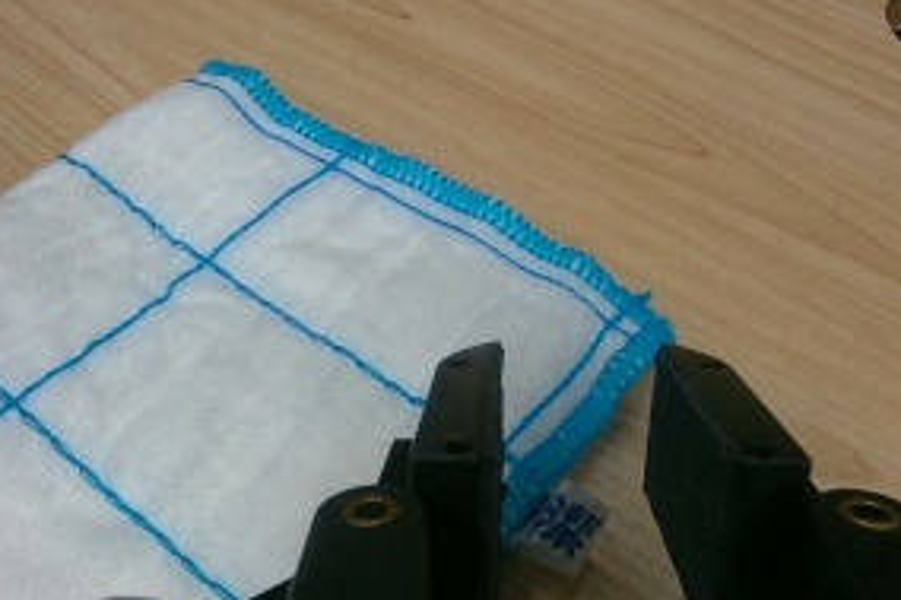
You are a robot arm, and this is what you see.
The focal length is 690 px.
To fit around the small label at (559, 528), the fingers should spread 1.2 cm.
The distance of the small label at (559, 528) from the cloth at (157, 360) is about 8.9 cm.
